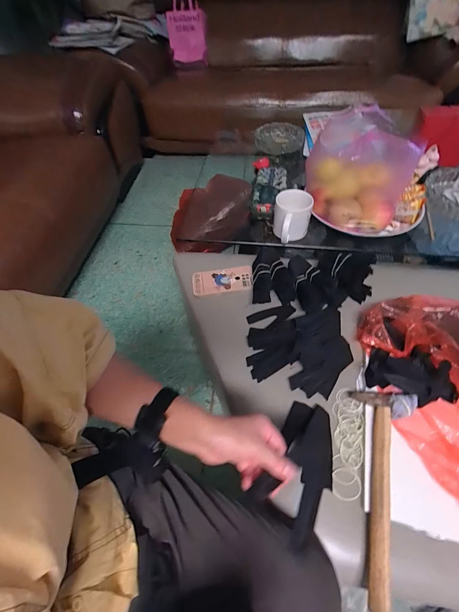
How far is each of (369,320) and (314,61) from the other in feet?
5.74

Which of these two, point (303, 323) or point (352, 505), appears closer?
point (352, 505)

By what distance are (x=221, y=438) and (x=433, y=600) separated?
0.42 metres

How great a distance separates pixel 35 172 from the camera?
42.01 inches

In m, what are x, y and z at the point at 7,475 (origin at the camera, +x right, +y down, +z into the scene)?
(-0.162, 0.124, 0.213)

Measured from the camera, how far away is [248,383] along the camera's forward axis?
58.7cm

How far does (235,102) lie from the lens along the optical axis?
155.0 cm

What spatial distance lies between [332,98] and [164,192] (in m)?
0.99

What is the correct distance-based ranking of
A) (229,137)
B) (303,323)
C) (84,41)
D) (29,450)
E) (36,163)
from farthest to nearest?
(229,137), (84,41), (36,163), (303,323), (29,450)

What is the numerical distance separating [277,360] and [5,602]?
485 millimetres

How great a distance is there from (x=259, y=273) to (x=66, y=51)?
57.73 inches

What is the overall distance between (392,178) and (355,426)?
58.7cm

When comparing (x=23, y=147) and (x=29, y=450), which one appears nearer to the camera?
(x=29, y=450)

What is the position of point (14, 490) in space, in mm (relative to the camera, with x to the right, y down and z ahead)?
(-158, 136, 214)

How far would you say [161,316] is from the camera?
1.12 metres

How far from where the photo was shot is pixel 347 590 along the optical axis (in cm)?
65.2

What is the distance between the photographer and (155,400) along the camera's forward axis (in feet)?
1.19

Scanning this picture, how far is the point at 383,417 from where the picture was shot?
0.50 m

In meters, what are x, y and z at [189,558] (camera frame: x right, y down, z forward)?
(-0.051, 0.318, 0.367)

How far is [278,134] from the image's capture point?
1026 mm

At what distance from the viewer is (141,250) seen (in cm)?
132.9

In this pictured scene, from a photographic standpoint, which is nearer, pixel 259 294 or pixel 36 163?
pixel 259 294

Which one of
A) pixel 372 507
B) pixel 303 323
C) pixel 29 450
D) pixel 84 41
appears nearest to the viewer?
pixel 29 450
